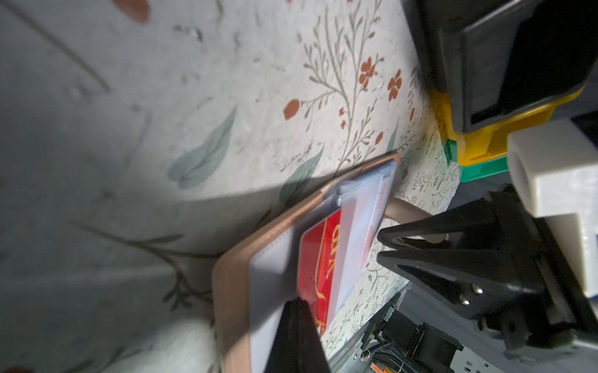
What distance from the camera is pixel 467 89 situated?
126mm

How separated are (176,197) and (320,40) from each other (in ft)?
0.225

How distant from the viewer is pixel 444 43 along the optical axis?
95 millimetres

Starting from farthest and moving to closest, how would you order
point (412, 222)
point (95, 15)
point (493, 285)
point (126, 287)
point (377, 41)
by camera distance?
point (412, 222), point (493, 285), point (377, 41), point (126, 287), point (95, 15)

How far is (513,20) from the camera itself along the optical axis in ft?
0.282

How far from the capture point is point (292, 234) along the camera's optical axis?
0.296 feet

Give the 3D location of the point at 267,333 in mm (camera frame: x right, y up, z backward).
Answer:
(-14, -61, -96)

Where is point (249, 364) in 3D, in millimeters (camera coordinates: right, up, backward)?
(-22, -74, -95)

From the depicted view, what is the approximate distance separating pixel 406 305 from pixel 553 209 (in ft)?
2.551

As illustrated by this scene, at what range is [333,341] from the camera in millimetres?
254

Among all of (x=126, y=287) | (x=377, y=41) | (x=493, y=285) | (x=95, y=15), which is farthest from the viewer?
(x=493, y=285)

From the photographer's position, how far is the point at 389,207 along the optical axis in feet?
0.650

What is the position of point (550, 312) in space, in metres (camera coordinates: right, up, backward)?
(0.139, -0.066, -0.123)

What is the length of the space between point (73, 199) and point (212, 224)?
0.035 metres

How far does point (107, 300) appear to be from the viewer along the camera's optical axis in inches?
2.25

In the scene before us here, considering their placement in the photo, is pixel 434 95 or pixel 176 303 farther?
pixel 434 95

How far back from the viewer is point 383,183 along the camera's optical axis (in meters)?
0.157

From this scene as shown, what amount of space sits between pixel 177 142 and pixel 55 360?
0.060 meters

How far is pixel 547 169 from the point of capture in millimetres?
91

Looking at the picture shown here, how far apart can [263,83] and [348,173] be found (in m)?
0.075

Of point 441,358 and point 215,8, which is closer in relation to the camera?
point 215,8

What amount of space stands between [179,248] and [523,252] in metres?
0.187
